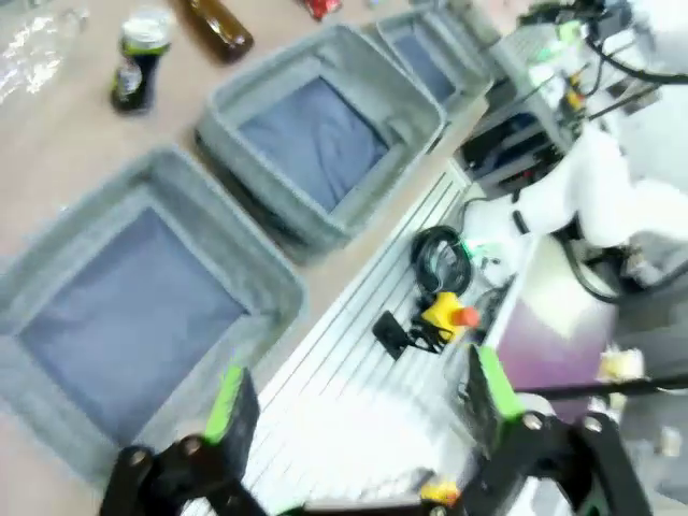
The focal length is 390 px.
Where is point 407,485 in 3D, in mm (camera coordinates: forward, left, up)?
(661, -122, -424)

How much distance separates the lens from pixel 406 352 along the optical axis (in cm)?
71.8

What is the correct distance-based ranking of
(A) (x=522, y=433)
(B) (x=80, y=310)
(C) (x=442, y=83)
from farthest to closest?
(C) (x=442, y=83) > (B) (x=80, y=310) > (A) (x=522, y=433)

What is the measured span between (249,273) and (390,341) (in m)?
0.368

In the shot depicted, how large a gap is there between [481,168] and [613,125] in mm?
1160

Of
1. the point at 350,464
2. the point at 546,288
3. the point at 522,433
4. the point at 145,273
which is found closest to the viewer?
the point at 522,433

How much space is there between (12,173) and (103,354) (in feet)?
0.720

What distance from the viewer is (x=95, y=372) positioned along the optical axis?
0.315 metres

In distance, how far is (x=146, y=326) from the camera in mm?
357

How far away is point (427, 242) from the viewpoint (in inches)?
30.55

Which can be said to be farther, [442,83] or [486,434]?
[442,83]

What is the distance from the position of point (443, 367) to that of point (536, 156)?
1360 millimetres

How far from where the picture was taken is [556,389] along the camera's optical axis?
632 millimetres

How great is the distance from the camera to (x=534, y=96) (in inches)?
58.73

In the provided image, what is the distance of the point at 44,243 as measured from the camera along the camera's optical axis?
26.6cm

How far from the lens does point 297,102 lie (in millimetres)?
519

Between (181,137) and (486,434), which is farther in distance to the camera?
(181,137)

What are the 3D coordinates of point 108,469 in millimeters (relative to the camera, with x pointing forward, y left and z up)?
(290, 227, -197)

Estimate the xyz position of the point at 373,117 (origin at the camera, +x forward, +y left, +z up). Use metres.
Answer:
(0.579, -0.046, 0.229)

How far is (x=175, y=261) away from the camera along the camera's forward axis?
387 mm

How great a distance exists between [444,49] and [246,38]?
1.599 feet

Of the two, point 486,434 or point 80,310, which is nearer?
point 486,434

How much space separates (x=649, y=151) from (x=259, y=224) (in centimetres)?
346.1
